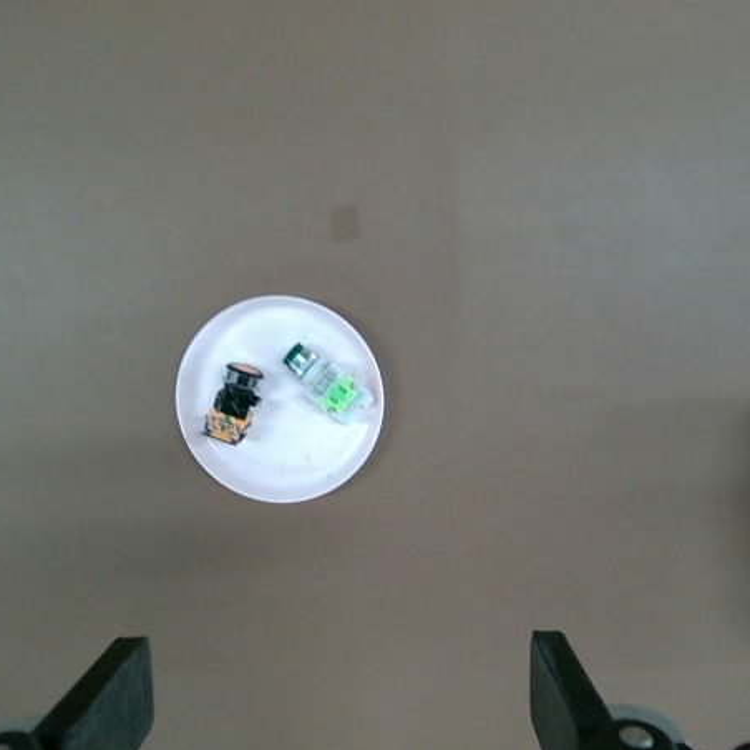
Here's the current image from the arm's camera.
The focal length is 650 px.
need width of the plate at 297,455
Report lengths in millimetres. A rough figure will do.
185
